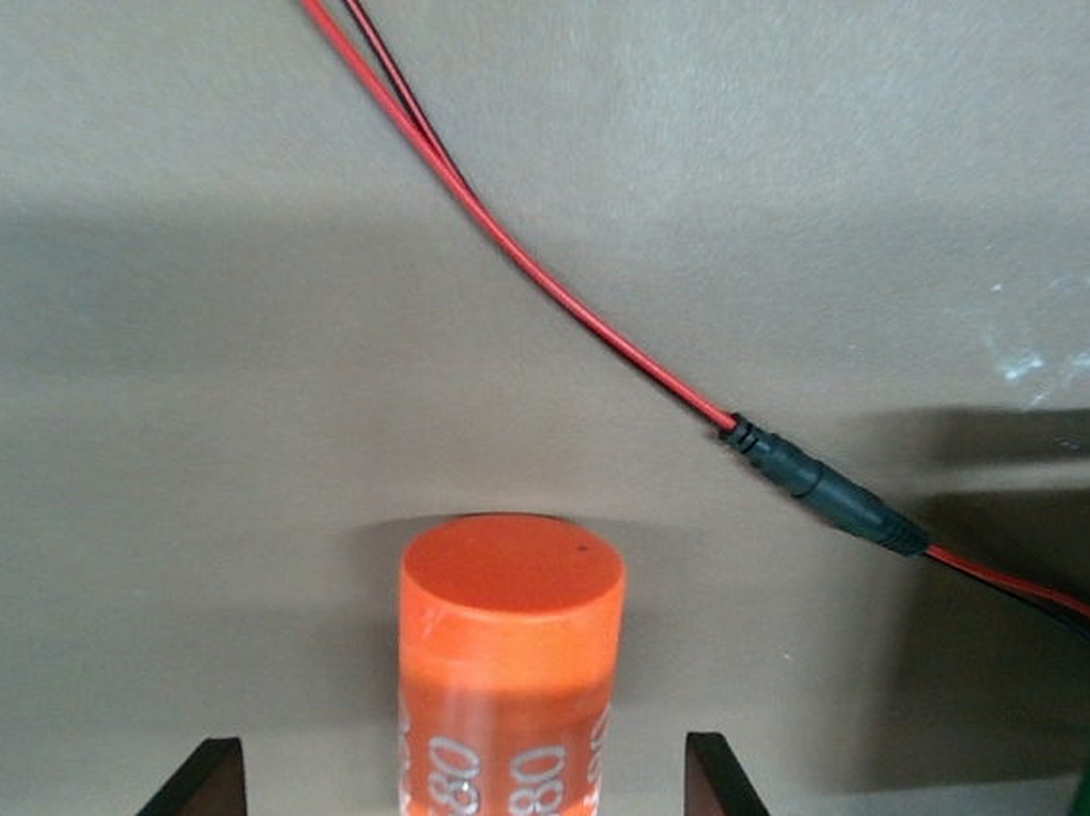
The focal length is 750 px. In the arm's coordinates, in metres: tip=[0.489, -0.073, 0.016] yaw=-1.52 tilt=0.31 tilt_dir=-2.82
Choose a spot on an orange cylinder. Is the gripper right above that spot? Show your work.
Orange cylinder: pixel (513, 714)
Going straight down, the gripper lands at: (469, 752)
Error right in the image ≈ 0.009 m
Error up in the image ≈ 0.023 m
Image right, in the arm's axes = (cos(yaw), sin(yaw)) = (cos(-1.52), sin(-1.52)) = (0.051, -0.999)
Image up, in the arm's axes = (-sin(yaw), cos(yaw)) = (0.999, 0.051)
Move = error right × image right + error up × image up = 0.009 × (0.051, -0.999) + 0.023 × (0.999, 0.051) = (0.023, -0.008) m
Goal = tip + move = (0.489, -0.073) + (0.023, -0.008) = (0.512, -0.081) m
Distance to move = √(0.023² + (-0.008)²) = 0.024 m
Lined up (within 0.02 m)? 0.024 ≥ 0.02, so no
